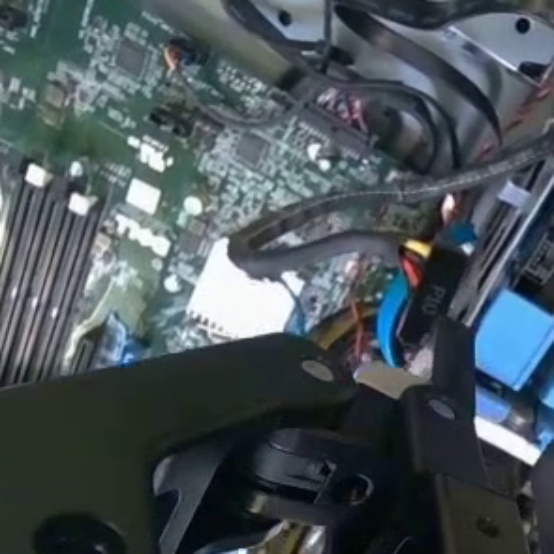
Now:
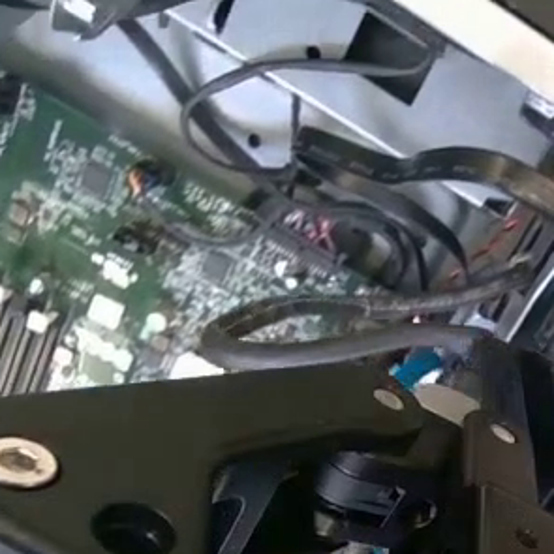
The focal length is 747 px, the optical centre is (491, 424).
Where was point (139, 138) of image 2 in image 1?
[171, 14]
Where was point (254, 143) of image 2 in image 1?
[285, 21]
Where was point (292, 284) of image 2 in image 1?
[325, 167]
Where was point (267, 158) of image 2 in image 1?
[299, 34]
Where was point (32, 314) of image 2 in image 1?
[74, 197]
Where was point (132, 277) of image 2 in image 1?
[168, 160]
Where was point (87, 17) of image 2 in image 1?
out of view
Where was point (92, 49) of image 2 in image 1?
out of view
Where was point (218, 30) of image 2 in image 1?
out of view
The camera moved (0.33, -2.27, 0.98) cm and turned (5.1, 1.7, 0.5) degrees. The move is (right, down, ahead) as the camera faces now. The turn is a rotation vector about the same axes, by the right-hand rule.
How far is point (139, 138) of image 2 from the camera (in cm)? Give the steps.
Same point in image 1: (171, 14)
Lens distortion: too large to triangulate
Estimated depth: about 32.0 cm
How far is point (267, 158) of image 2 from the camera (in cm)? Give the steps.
Same point in image 1: (299, 34)
Lens distortion: small
Corrected for the turn = (299, 34) rotated by (-5.1, -1.7, -0.5) degrees = (281, 114)
Disparity in y = 114 - 158 = -44 px
Pixels from centre = 114 - 424 = -310 px
Depth = (focal length * move down - pixels from centre * move ahead) / disparity = (747 * (-2.27) - (-310) * 0.98) / (-44) = (-1695.69 - (-303.8)) / (-44) = -1391.89 / (-44) = 31.6 cm
